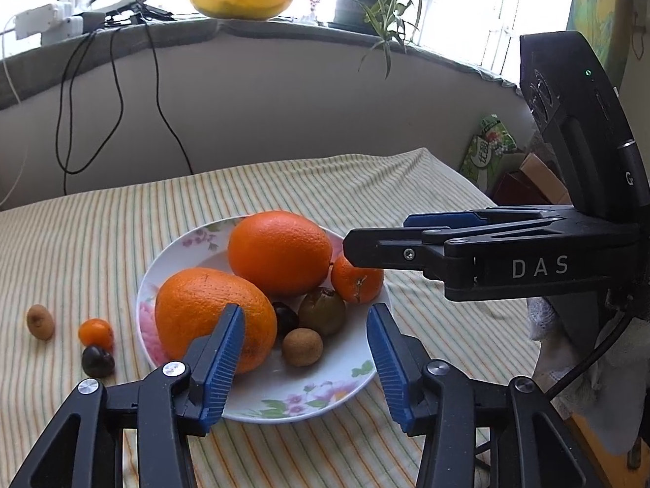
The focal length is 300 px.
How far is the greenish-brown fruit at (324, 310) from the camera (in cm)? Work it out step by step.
Real size ~ 3.3 cm
Edges: (301, 301), (345, 320)
Apparent size = sqrt((345 - 301)**2 + (320 - 301)**2) = 48 px
Depth = focal length * real size / apparent size = 300 * 3.3 / 48 = 20.6 cm
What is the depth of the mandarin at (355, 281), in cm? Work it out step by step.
Real size ~ 3.6 cm
Edges: (330, 270), (378, 292)
Apparent size = sqrt((378 - 330)**2 + (292 - 270)**2) = 53 px
Depth = focal length * real size / apparent size = 300 * 3.6 / 53 = 20.4 cm
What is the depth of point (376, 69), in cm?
51.9
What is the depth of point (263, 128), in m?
0.511
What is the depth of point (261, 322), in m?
0.150
